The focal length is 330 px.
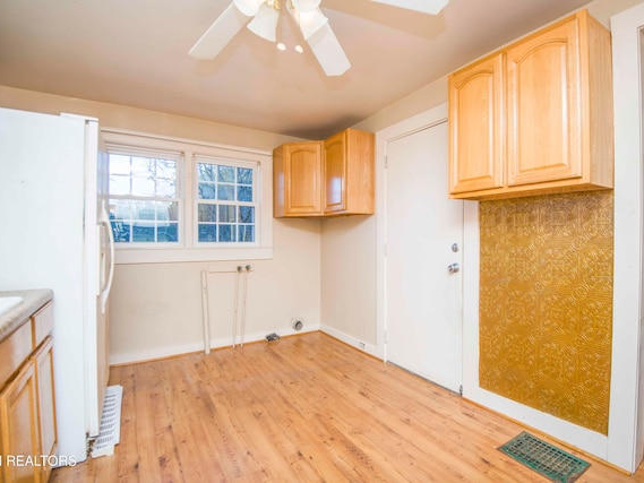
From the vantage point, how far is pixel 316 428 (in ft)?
6.71

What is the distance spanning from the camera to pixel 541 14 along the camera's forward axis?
1784 millimetres

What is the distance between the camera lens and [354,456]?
177 cm

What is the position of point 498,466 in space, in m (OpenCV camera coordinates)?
(0.89, 1.13, 1.64)

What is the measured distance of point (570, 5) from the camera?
171 centimetres

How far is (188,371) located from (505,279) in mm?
2653

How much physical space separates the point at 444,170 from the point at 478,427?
1.75 meters

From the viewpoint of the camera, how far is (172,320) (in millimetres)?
3367

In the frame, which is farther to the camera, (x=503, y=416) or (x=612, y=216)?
(x=503, y=416)

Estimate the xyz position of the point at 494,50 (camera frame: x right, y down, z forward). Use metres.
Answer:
(1.14, -1.27, 2.15)

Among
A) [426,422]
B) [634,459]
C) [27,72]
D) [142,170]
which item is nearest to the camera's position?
[634,459]

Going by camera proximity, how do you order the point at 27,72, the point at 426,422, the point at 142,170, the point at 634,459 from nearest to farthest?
1. the point at 634,459
2. the point at 426,422
3. the point at 27,72
4. the point at 142,170

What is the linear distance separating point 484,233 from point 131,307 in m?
3.11

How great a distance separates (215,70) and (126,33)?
58 centimetres

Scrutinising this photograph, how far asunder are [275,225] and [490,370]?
8.56 feet

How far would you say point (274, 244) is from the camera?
3.88 m

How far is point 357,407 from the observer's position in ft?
7.47

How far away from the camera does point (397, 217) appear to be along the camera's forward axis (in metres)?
2.97

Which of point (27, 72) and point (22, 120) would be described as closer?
point (22, 120)

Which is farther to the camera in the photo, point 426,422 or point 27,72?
point 27,72

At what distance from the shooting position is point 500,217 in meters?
2.12

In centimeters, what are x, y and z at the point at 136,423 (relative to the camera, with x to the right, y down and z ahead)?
(-116, 114, 213)

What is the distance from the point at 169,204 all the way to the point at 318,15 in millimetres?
2519
